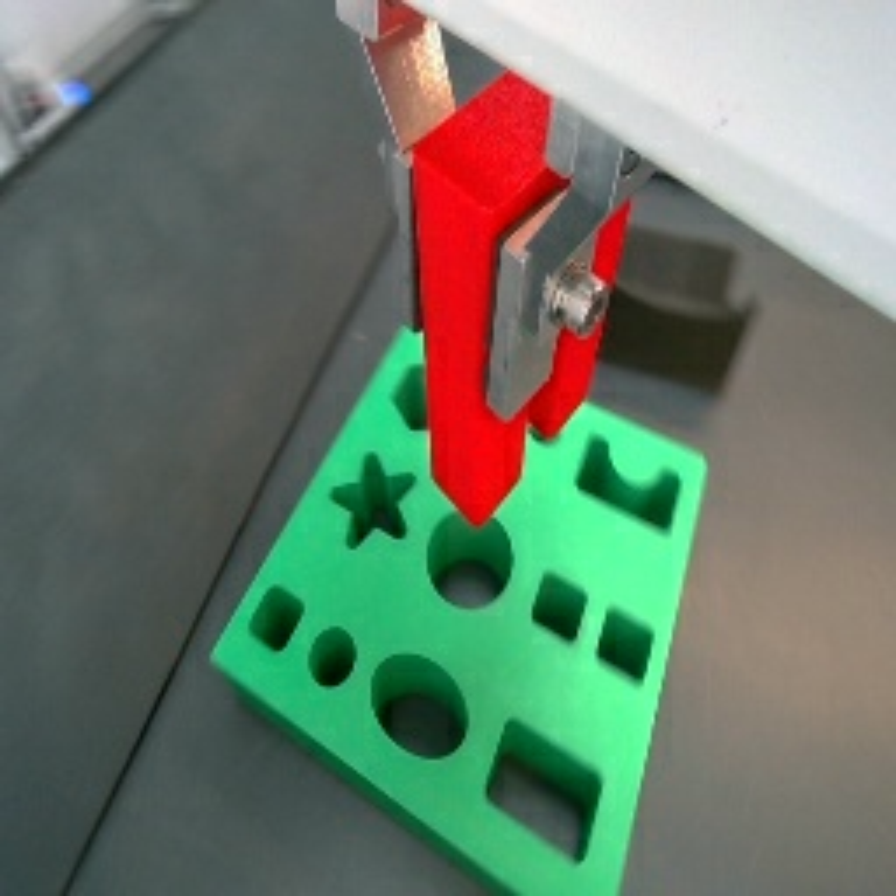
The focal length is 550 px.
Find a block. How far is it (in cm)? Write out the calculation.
Location: (495, 687)
Edge pixels: (284, 525), (655, 698)
Size in pixels = √((655 - 284)² + (698 - 525)²) = 409 px
True size ≈ 22.9 cm
Depth = focal length × true size / size in pixels = 550 × 22.9 / 409 = 30.8 cm
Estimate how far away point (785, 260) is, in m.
0.524
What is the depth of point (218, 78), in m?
0.443
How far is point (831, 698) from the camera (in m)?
0.334
